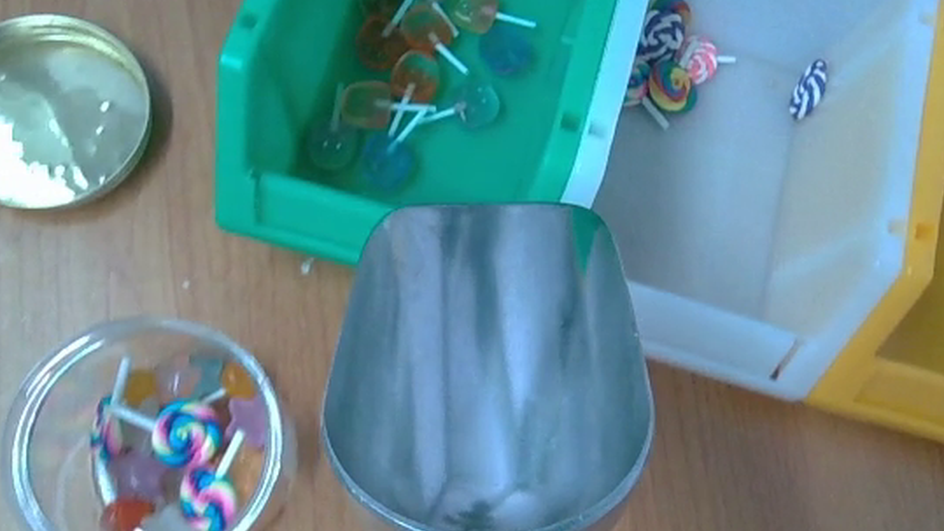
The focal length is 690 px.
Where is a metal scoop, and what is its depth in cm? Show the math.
Pixel: (487, 409)
Endpoints: (345, 487), (631, 487)
Apparent size = 631 - 345 = 286 px
Physical size ≈ 4.7 cm
Distance from the camera = focal length * physical size / apparent size = 690 * 4.7 / 286 = 11.3 cm
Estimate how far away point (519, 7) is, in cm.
32.5
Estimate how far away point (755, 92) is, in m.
0.332
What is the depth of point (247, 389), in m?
0.267
